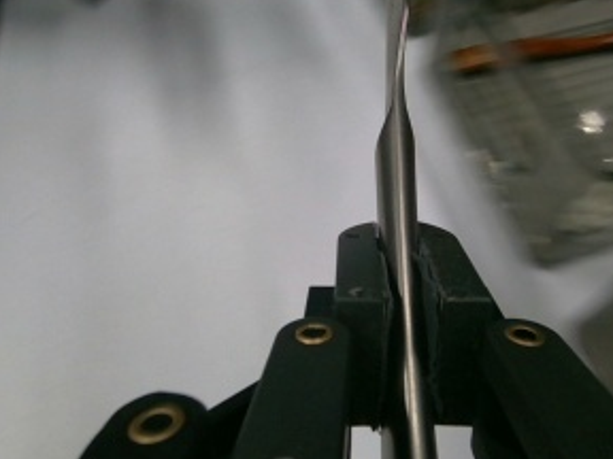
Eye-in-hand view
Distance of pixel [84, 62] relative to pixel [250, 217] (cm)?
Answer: Estimated: 17.7 cm.
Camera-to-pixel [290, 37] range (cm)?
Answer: The camera is 31.2 cm from pixel [290, 37].
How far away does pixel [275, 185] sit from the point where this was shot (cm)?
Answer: Roughly 25.1 cm.
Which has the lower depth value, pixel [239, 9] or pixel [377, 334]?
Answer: Closer: pixel [377, 334]
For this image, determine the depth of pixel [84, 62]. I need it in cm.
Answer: Estimated at 32.0 cm.
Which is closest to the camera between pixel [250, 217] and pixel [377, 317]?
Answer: That's pixel [377, 317].
